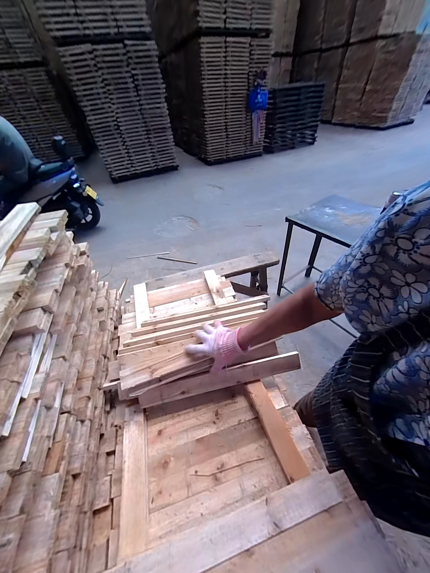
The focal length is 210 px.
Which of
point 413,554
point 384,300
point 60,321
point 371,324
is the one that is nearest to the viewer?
point 384,300

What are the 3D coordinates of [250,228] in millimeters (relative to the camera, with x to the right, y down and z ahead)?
(434, -703, 2504)

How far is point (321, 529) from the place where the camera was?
1.279 ft

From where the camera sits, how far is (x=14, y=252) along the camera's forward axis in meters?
0.498

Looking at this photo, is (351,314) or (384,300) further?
(351,314)

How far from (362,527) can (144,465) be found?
47.0 centimetres

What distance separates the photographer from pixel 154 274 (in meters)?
2.077

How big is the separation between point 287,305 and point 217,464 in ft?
1.438

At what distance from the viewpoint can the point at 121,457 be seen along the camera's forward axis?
540 millimetres

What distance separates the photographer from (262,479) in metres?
0.490

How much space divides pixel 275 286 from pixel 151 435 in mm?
1459

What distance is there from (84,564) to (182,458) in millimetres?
236

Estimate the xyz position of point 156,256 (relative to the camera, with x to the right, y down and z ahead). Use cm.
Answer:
(-63.6, -32.8, 225.5)

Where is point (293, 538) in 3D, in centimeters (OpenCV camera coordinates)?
(14.7, 47.1, 38.4)

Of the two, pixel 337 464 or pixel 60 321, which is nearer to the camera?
pixel 60 321

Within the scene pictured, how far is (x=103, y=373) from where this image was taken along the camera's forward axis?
2.134 feet

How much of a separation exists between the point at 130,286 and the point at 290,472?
1.824 m

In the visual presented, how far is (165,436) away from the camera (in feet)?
1.858

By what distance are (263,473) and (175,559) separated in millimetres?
231

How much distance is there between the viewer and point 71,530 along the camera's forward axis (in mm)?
383

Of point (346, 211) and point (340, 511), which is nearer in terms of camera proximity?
point (340, 511)

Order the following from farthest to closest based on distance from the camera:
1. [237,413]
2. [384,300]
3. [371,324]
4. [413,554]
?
1. [413,554]
2. [237,413]
3. [371,324]
4. [384,300]

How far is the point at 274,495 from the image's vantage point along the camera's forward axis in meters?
0.428
